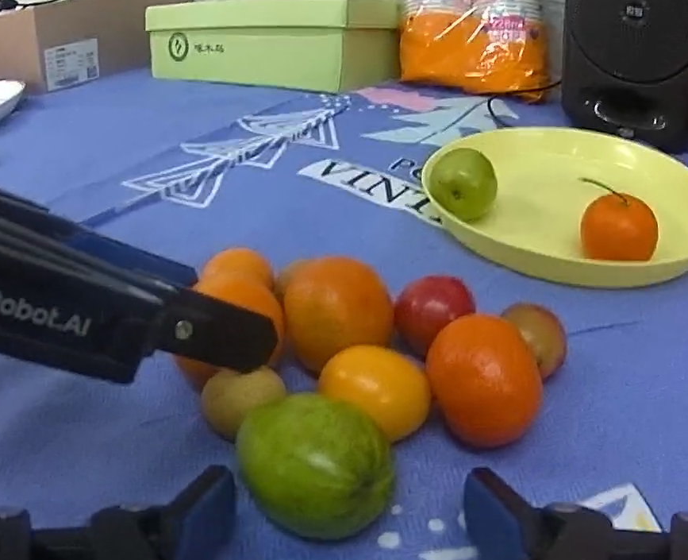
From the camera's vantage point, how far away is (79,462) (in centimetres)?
18.4

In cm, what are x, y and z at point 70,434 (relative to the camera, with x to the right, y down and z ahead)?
(-10.1, 5.4, 19.6)

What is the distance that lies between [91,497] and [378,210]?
0.236 m

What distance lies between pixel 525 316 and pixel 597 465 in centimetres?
6.3

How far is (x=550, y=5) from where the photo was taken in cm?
54.6

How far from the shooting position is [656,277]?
0.273 meters

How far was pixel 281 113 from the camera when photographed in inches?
20.62

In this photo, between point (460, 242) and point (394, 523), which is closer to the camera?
point (394, 523)

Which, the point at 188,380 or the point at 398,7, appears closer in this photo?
the point at 188,380

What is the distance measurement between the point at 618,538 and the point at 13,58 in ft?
2.909

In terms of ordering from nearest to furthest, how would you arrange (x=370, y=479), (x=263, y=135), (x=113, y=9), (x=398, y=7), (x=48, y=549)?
(x=48, y=549) < (x=370, y=479) < (x=263, y=135) < (x=398, y=7) < (x=113, y=9)

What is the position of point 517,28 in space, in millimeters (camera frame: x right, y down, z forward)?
(168, -248, 528)

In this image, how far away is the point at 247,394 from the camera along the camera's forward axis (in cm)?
18.5

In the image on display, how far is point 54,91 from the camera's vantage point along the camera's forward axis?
0.704m

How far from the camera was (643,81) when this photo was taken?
43.7cm

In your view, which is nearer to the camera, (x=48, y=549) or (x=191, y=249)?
(x=48, y=549)

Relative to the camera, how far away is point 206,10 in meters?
0.621

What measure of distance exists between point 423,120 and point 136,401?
14.77 inches

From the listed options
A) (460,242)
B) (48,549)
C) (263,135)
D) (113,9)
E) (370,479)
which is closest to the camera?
(48,549)

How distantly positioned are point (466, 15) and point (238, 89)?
251 millimetres

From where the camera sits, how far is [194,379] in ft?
0.684

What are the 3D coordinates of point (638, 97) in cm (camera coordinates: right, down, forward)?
(25.2, -16.3, 45.2)

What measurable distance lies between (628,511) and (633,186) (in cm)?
28.3
